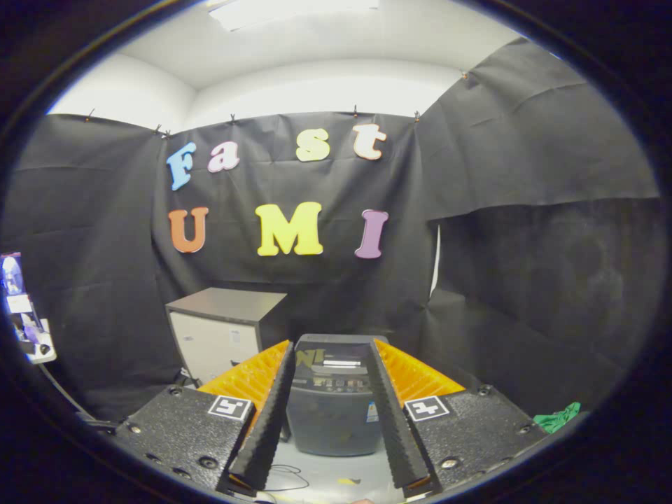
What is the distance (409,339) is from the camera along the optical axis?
1132mm

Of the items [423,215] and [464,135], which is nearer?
[464,135]

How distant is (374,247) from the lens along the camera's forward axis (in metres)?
1.16

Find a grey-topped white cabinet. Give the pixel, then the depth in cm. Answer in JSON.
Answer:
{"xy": [225, 332], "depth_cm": 57.7}

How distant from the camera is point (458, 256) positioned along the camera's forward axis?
3.042 feet

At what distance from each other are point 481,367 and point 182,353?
3.850 ft

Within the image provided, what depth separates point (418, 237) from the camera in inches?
43.73

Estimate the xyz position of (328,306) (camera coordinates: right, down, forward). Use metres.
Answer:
(-0.040, 0.340, 1.204)

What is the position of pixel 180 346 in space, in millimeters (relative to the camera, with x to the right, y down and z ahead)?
(-553, 381, 588)

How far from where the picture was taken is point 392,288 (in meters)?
1.19

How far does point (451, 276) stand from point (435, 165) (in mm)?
638

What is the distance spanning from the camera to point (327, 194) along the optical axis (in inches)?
43.24

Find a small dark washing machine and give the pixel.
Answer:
(330, 399)

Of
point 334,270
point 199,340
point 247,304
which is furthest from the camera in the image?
point 334,270

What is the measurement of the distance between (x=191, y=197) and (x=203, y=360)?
1032 millimetres

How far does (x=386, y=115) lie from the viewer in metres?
1.04

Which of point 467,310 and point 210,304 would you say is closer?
point 210,304

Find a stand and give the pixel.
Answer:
(22, 308)

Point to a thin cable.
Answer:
(284,476)

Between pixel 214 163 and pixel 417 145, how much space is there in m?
1.15

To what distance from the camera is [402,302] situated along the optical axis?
116.8 centimetres
